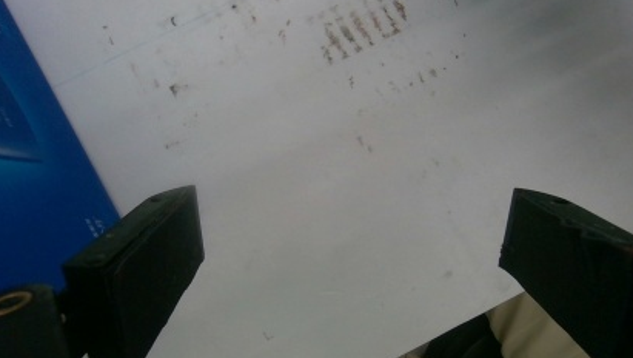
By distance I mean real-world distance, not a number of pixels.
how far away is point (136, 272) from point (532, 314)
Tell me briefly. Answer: ~47.9 cm
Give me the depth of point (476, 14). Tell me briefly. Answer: Maybe 25.8 cm.
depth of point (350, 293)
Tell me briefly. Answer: Looks like 26.1 cm.
